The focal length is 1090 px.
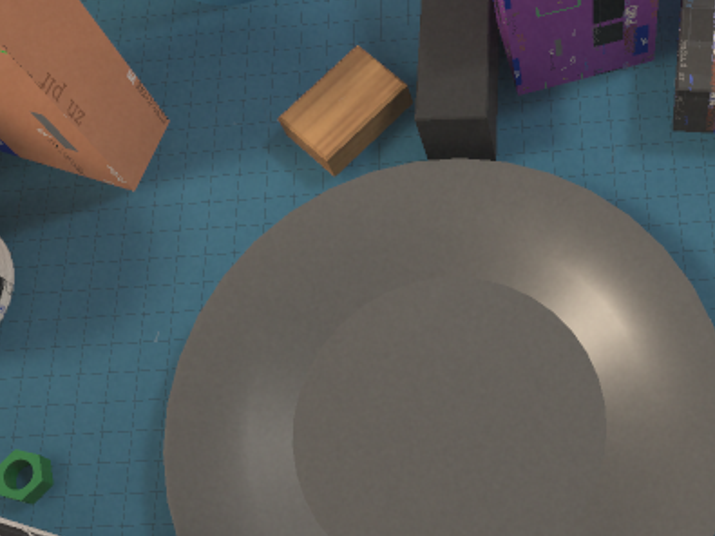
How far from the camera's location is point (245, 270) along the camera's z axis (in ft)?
1.541

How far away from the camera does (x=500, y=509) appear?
0.425 m

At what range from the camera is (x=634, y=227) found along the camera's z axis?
438 millimetres

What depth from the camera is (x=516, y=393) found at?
0.441 m
